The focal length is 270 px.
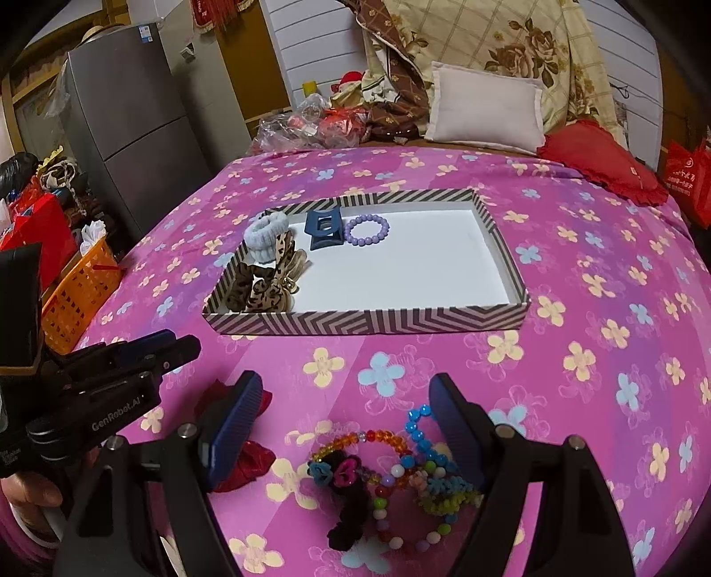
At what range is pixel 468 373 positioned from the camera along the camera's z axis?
0.21m

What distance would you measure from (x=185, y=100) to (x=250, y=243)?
70.46 inches

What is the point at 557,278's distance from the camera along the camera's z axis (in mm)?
246

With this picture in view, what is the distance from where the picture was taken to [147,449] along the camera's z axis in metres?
0.06

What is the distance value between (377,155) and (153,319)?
0.62 meters

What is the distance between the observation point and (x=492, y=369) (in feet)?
0.67

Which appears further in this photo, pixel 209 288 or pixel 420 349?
pixel 209 288

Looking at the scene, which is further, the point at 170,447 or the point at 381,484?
the point at 381,484

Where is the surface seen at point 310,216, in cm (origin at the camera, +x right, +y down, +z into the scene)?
(-4.7, -12.5, 37.3)

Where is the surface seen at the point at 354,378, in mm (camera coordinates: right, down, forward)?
(10, 64, 228)

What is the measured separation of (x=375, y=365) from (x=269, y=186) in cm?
54.8

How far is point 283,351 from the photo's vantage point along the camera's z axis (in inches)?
10.38

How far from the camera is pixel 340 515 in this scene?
139 millimetres

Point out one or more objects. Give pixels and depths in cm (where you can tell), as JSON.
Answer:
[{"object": "black scrunchie", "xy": [349, 502], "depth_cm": 14.4}, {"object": "orange basket", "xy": [85, 297]}, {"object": "grey fridge", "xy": [133, 124]}, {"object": "striped tray", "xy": [356, 322], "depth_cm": 23.8}, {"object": "red bow", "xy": [249, 460], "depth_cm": 18.3}]

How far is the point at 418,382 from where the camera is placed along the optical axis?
0.21 m

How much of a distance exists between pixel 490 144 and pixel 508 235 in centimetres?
57.2

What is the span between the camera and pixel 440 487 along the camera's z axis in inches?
5.26

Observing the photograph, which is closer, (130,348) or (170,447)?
(170,447)
